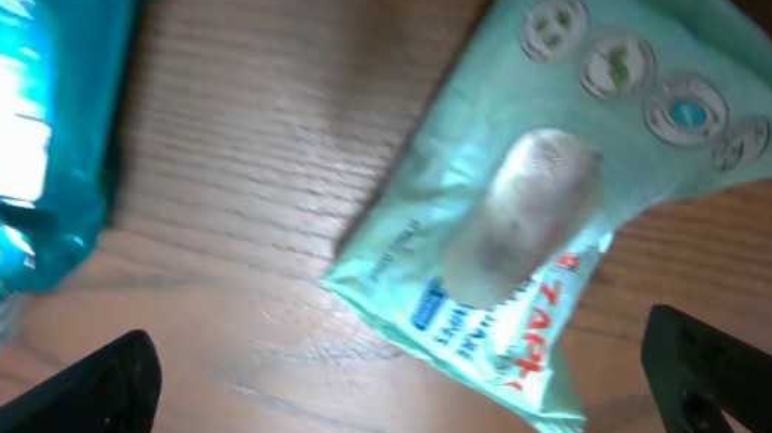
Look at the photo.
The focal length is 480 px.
[request] vertical gripper-frame offset to the teal packet at (624, 104)? Tell me briefly.
[reply] Estimate: 4.5 cm up.
[request] 4 cm forward along the gripper axis — would that still leave it short of the teal packet at (624, 104)?
[reply] no
[request] I need to center on the teal packet at (624, 104). Shift left or right? Answer in a sentence.
[reply] The answer is right.
